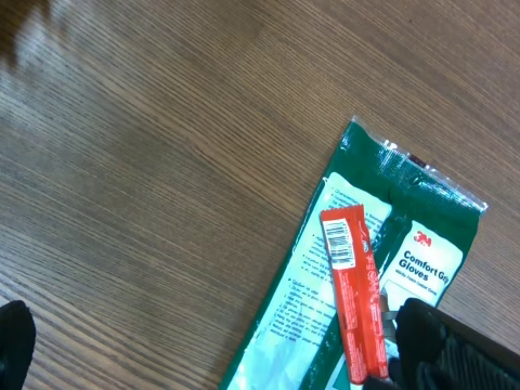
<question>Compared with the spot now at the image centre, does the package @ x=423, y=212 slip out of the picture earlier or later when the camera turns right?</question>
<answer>later</answer>
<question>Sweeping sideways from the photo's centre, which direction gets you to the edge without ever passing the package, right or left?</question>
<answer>left</answer>
